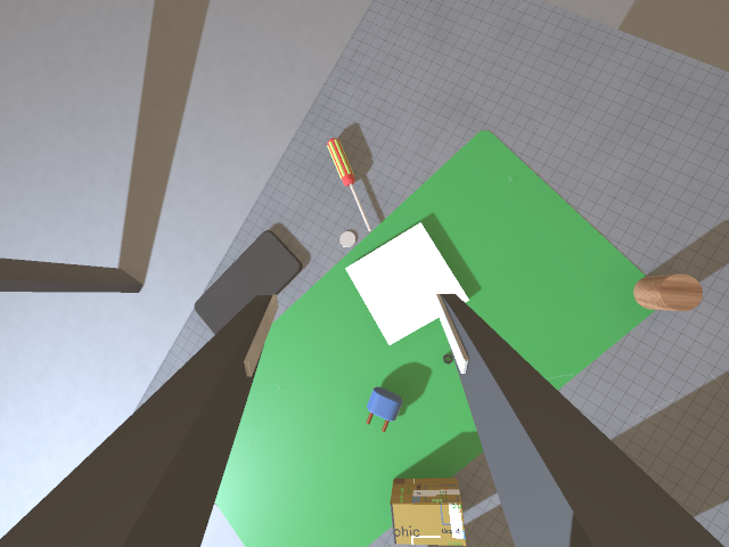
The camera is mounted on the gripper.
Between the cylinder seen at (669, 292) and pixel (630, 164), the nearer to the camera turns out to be the cylinder seen at (669, 292).
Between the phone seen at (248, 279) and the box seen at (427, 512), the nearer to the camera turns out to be the box.
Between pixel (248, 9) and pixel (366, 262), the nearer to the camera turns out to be pixel (366, 262).
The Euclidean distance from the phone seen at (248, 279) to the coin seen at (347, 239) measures 13.5 cm.
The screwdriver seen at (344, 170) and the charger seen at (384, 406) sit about 27.3 cm from each other.
